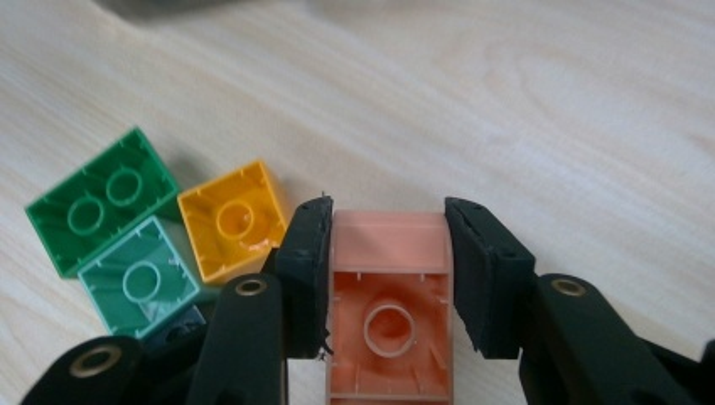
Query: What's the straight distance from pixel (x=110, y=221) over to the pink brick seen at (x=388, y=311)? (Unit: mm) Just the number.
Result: 105
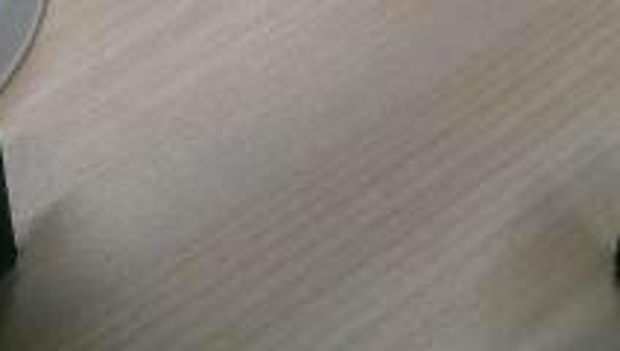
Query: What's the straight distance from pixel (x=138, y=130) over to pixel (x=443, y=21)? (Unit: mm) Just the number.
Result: 59
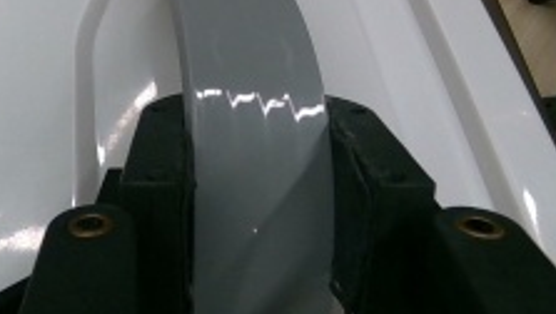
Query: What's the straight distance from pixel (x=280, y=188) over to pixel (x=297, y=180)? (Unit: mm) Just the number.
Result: 3
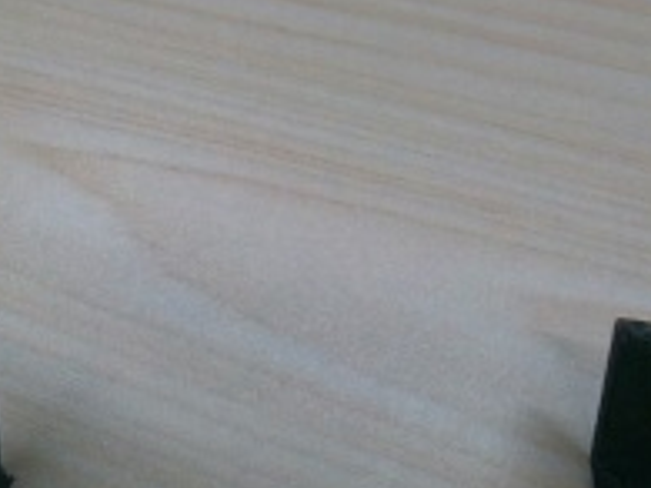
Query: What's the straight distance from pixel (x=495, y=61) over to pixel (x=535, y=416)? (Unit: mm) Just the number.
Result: 71
